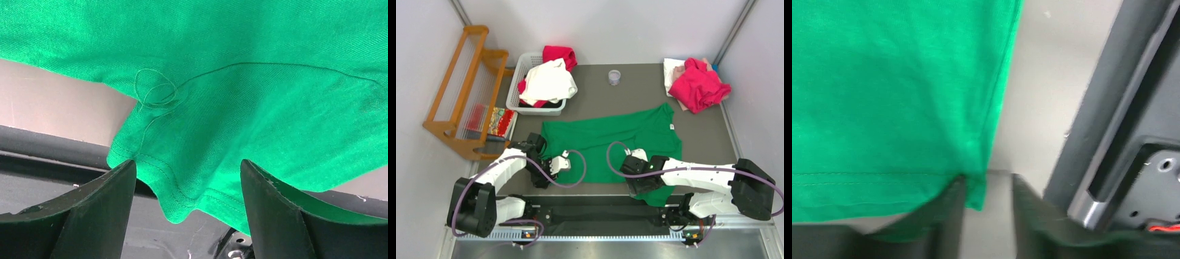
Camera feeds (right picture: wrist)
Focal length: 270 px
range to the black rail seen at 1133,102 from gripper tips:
9.9 cm
